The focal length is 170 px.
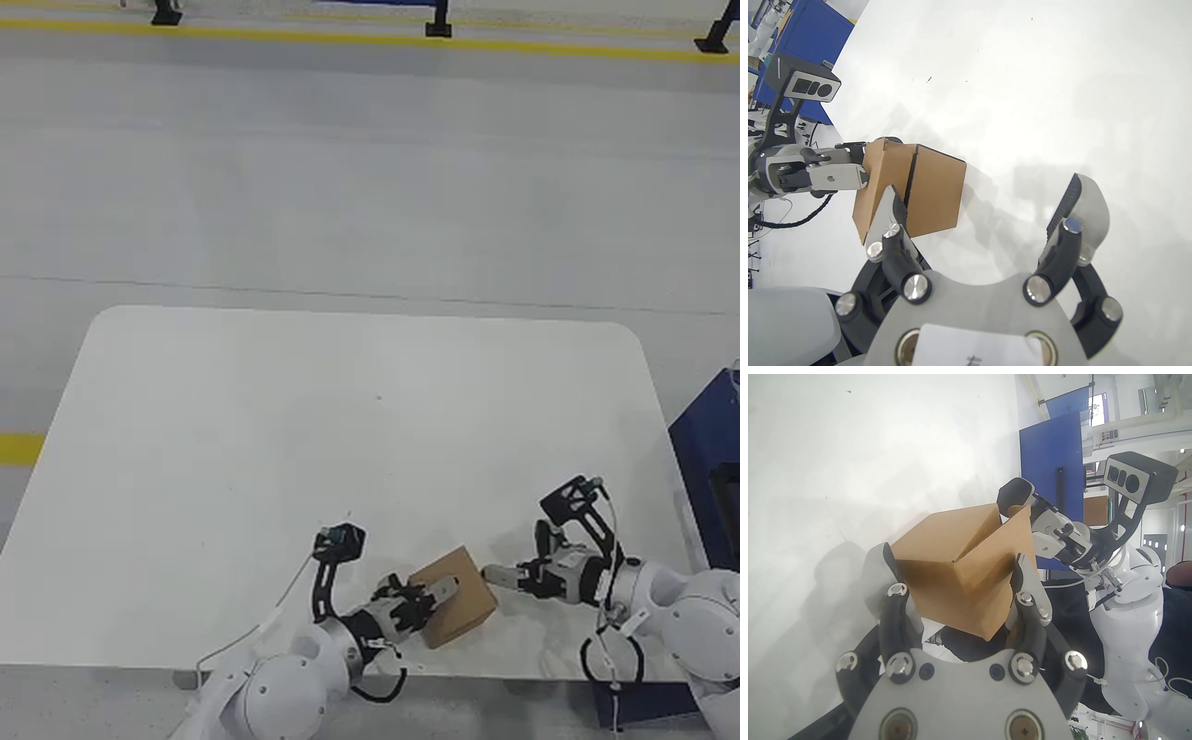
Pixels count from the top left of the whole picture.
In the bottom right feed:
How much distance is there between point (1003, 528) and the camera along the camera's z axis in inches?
4.61

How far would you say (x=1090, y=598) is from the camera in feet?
0.719

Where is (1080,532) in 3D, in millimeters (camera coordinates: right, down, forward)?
(153, -32, 213)

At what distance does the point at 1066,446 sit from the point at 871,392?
456 millimetres

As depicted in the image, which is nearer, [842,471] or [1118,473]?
[842,471]

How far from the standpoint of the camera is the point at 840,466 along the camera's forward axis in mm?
114

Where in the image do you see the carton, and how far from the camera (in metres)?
(963, 572), 0.096 metres

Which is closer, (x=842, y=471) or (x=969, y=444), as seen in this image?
(x=842, y=471)

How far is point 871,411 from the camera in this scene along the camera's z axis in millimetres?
129

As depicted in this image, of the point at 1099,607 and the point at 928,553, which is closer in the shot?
the point at 928,553

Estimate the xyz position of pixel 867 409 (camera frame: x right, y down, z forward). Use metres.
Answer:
(-0.079, -0.121, 0.127)

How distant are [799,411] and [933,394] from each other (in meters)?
0.153

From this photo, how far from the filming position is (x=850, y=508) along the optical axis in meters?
0.120

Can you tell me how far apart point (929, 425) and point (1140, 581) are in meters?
0.352

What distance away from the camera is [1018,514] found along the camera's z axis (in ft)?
0.428

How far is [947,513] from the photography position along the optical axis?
0.167 metres

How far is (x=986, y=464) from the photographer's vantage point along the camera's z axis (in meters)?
0.295

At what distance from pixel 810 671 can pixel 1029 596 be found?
146mm
